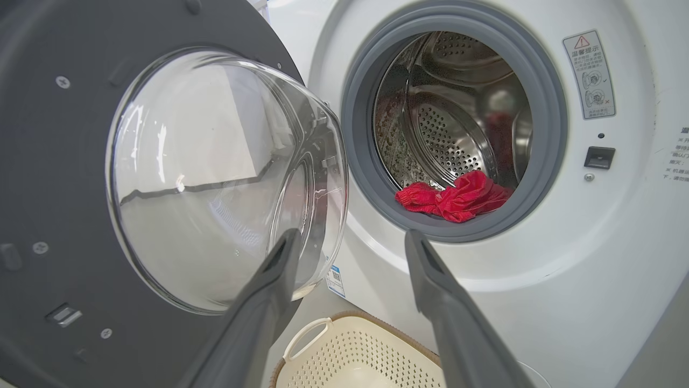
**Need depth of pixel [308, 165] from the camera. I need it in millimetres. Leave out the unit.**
303

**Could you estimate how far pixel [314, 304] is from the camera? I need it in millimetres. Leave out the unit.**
716

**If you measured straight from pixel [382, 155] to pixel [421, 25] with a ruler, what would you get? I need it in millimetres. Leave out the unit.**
260

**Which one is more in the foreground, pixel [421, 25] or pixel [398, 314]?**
pixel [421, 25]

